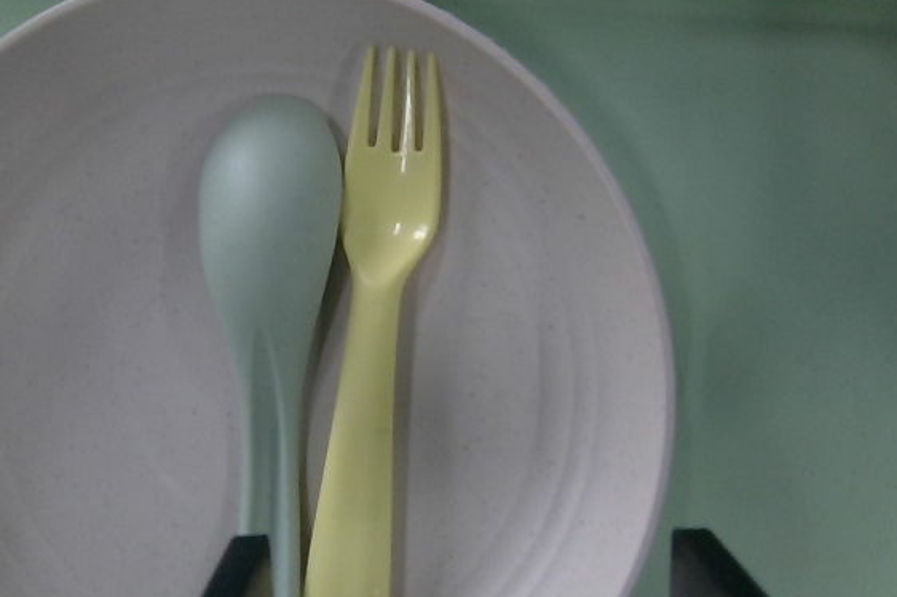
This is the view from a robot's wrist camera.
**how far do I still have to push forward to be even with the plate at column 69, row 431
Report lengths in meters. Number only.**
0.042

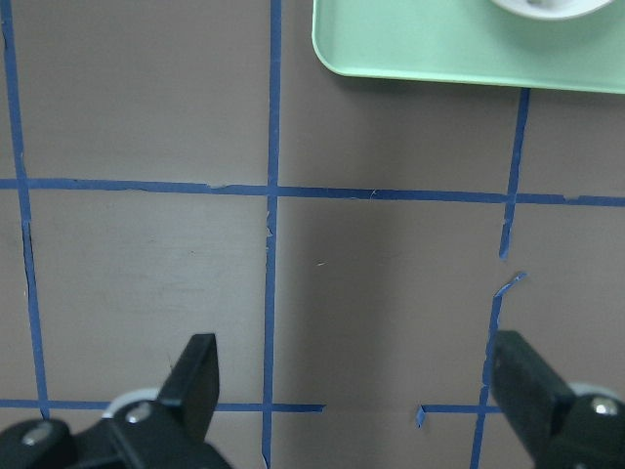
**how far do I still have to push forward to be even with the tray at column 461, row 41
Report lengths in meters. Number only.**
0.306

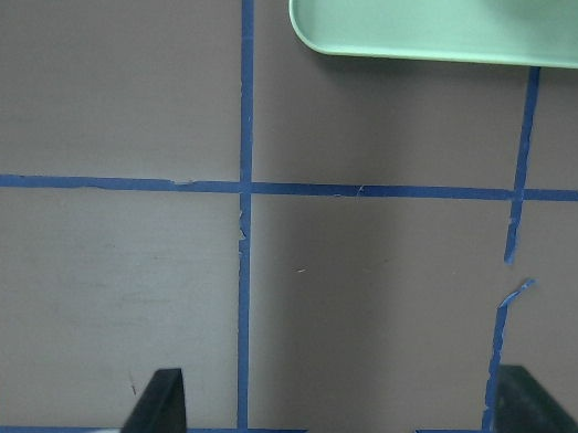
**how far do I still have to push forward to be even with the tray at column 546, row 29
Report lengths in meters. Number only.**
0.307

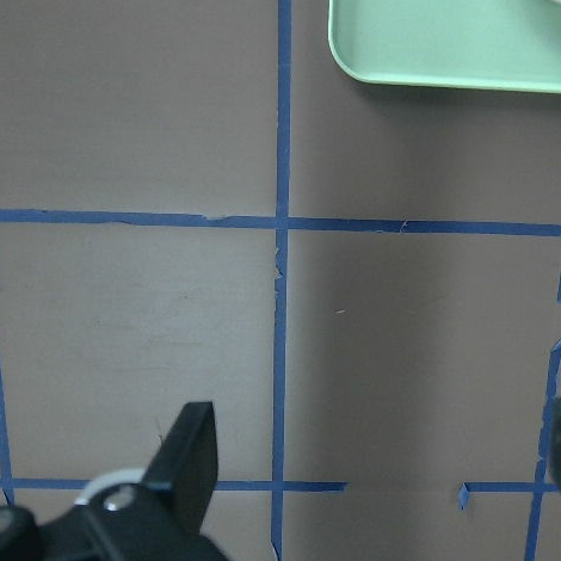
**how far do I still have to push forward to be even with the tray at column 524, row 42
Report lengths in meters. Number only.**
0.312

